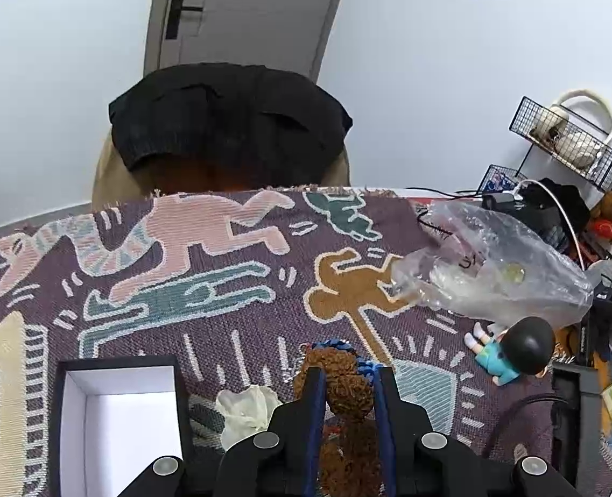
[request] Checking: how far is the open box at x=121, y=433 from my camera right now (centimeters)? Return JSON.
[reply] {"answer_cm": 21}
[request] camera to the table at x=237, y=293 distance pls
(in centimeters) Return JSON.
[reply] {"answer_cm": 36}
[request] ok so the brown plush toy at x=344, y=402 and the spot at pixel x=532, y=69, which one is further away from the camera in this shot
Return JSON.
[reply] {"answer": "spot at pixel x=532, y=69"}
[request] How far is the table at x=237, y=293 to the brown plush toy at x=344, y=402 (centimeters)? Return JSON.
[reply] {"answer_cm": 26}
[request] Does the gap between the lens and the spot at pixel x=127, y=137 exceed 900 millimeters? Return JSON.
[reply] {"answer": false}
